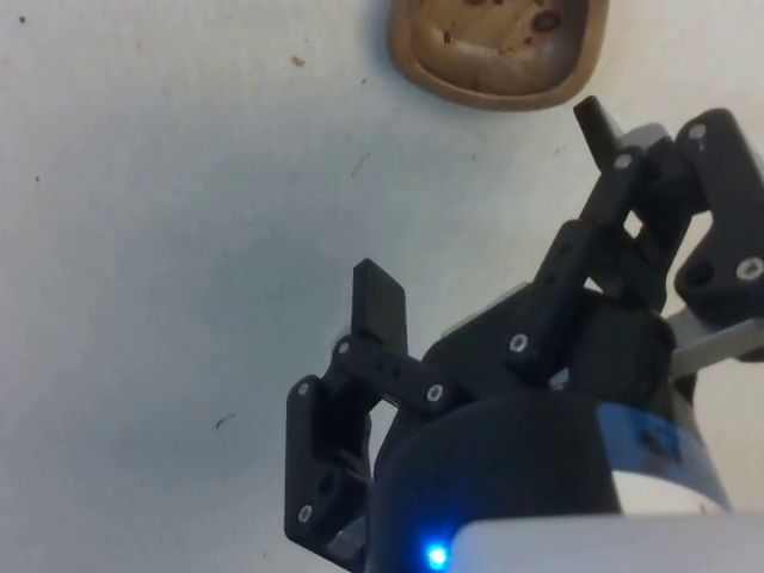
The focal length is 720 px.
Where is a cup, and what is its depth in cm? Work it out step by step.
Location: (499, 49)
Endpoints: (390, 54), (598, 54)
Size in the image = 598 - 390 = 208 px
True size: about 7.5 cm
Depth = focal length * true size / size in the image = 720 * 7.5 / 208 = 26.0 cm
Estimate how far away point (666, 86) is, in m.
0.285
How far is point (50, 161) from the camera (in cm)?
30.8
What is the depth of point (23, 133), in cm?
30.0
